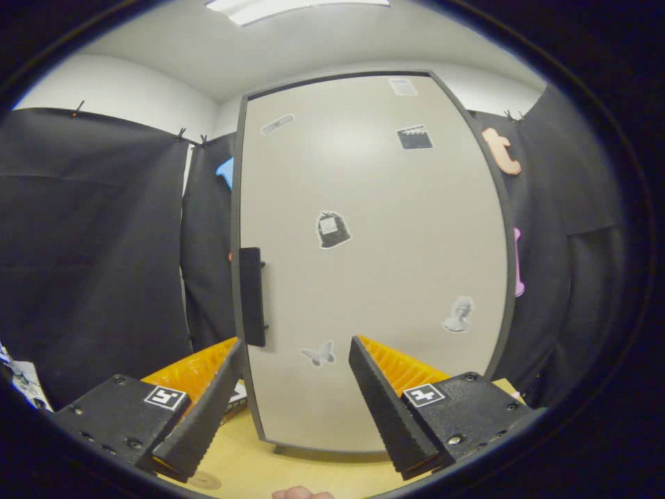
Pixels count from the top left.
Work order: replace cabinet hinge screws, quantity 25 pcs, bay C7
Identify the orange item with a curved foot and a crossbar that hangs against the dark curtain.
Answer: a letter t
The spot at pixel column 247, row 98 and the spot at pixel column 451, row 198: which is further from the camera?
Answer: spot at pixel column 247, row 98
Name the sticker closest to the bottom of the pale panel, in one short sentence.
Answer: It is a grey butterfly sticker.
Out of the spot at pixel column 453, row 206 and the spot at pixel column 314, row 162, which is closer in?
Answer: spot at pixel column 453, row 206
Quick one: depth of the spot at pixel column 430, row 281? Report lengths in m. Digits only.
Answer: 0.228
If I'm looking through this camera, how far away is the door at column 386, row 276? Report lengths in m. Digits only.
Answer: 0.240
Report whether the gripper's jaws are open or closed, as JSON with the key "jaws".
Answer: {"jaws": "open"}
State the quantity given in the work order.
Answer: 25 pcs
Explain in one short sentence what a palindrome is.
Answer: A palindrome is a word or phrase that reads the same forwards and backwards.
